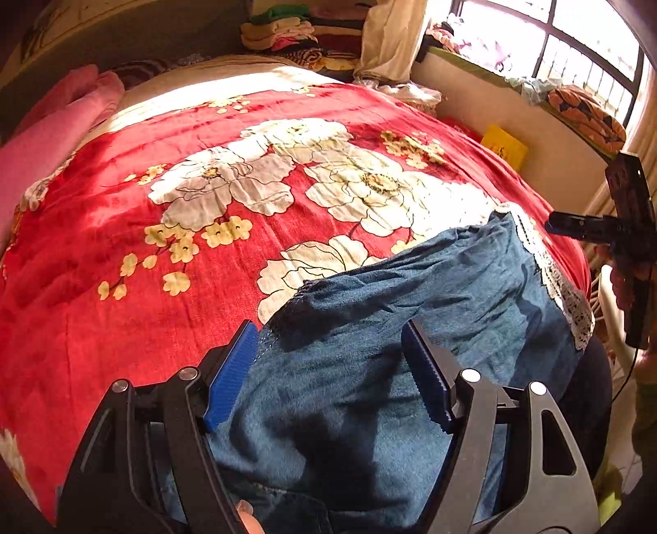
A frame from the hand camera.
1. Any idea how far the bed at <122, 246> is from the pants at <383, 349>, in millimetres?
228
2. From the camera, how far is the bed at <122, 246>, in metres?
0.174
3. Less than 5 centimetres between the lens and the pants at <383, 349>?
nope
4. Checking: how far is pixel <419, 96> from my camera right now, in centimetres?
111.8
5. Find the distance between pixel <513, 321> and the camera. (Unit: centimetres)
15.6
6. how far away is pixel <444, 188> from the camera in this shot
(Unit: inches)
11.2
